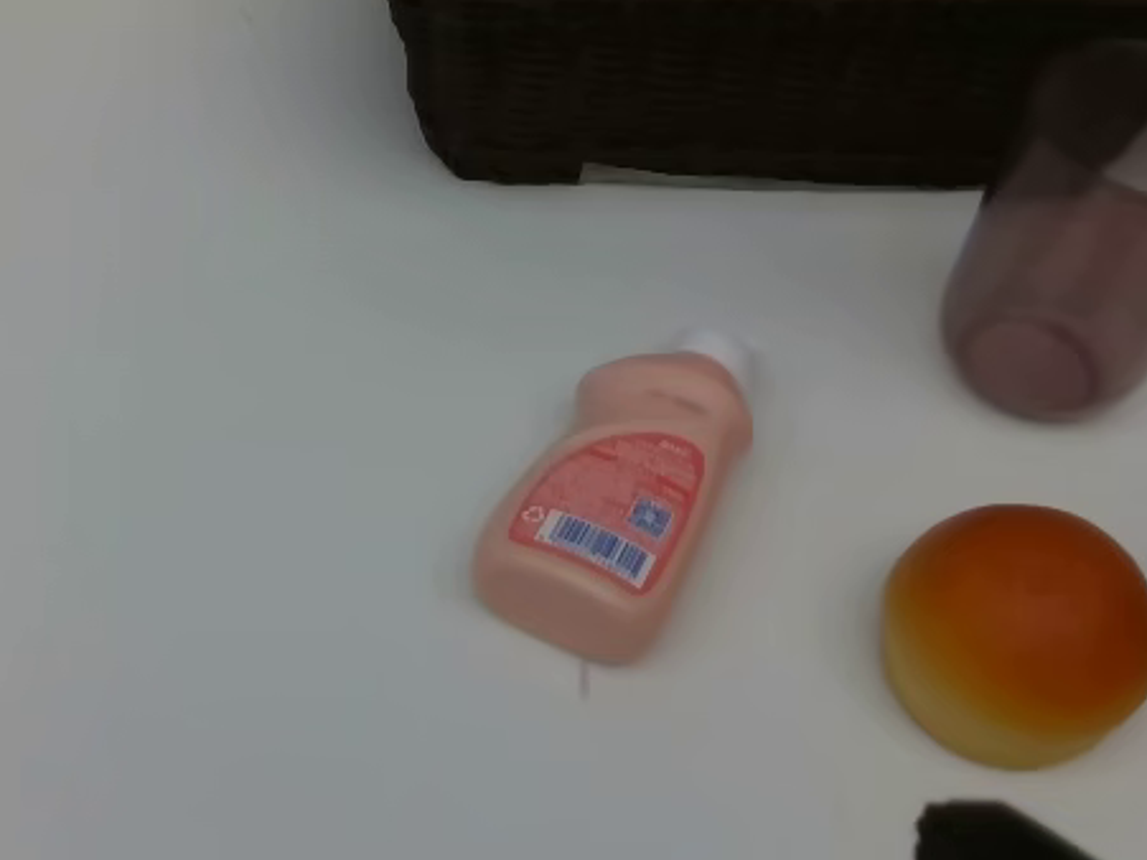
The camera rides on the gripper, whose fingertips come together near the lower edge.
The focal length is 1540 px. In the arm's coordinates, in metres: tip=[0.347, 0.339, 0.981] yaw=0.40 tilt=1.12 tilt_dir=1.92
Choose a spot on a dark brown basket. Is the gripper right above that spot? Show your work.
Dark brown basket: at (754, 44)
Going straight down, the gripper lands: below the picture
Error right in the picture ≈ 0.137 m
Error up in the picture ≈ 0.358 m
Picture right, in the arm's axes = (cos(yaw), sin(yaw)) = (cos(0.40), sin(0.40)) = (0.921, 0.389)
Picture up, in the arm's axes = (-sin(yaw), cos(yaw)) = (-0.389, 0.921)
Move = error right × picture right + error up × picture up = 0.137 × (0.921, 0.389) + 0.358 × (-0.389, 0.921) = (-0.013, 0.383) m
New position = tip + move = (0.347, 0.339) + (-0.013, 0.383) = (0.334, 0.722) m
Length of the move = √((-0.013)² + 0.383²) = 0.383 m
Lined up (within 0.02 m)? 0.383 ≥ 0.02, so no
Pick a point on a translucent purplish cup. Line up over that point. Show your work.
Translucent purplish cup: at (1064, 248)
Going straight down, the gripper lands: below the picture
Error right in the picture ≈ 0.214 m
Error up in the picture ≈ 0.277 m
Picture right, in the arm's axes = (cos(yaw), sin(yaw)) = (cos(0.40), sin(0.40)) = (0.921, 0.389)
Picture up, in the arm's axes = (-sin(yaw), cos(yaw)) = (-0.389, 0.921)
Move = error right × picture right + error up × picture up = 0.214 × (0.921, 0.389) + 0.277 × (-0.389, 0.921) = (0.089, 0.338) m
New position = tip + move = (0.347, 0.339) + (0.089, 0.338) = (0.436, 0.677) m
Length of the move = √(0.089² + 0.338²) = 0.350 m
Lined up before the move (within 0.02 m)? 0.350 ≥ 0.02, so no
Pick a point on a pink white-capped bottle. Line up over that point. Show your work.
Pink white-capped bottle: at (611, 502)
Going straight down, the gripper lands: below the picture
Error right in the picture ≈ 0.089 m
Error up in the picture ≈ 0.214 m
Picture right, in the arm's axes = (cos(yaw), sin(yaw)) = (cos(0.40), sin(0.40)) = (0.921, 0.389)
Picture up, in the arm's axes = (-sin(yaw), cos(yaw)) = (-0.389, 0.921)
Move = error right × picture right + error up × picture up = 0.089 × (0.921, 0.389) + 0.214 × (-0.389, 0.921) = (-0.001, 0.232) m
New position = tip + move = (0.347, 0.339) + (-0.001, 0.232) = (0.346, 0.571) m
Length of the move = √((-0.001)² + 0.232²) = 0.232 m
Lined up before the move (within 0.02 m)? 0.232 ≥ 0.02, so no
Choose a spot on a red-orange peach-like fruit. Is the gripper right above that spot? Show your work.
Red-orange peach-like fruit: at (1021, 632)
Going straight down, the gripper lands: below the picture
Error right in the picture ≈ 0.187 m
Error up in the picture ≈ 0.171 m
Picture right, in the arm's axes = (cos(yaw), sin(yaw)) = (cos(0.40), sin(0.40)) = (0.921, 0.389)
Picture up, in the arm's axes = (-sin(yaw), cos(yaw)) = (-0.389, 0.921)
Move = error right × picture right + error up × picture up = 0.187 × (0.921, 0.389) + 0.171 × (-0.389, 0.921) = (0.106, 0.230) m
New position = tip + move = (0.347, 0.339) + (0.106, 0.230) = (0.453, 0.569) m
Length of the move = √(0.106² + 0.230²) = 0.253 m
Lined up (within 0.02 m)? 0.253 ≥ 0.02, so no
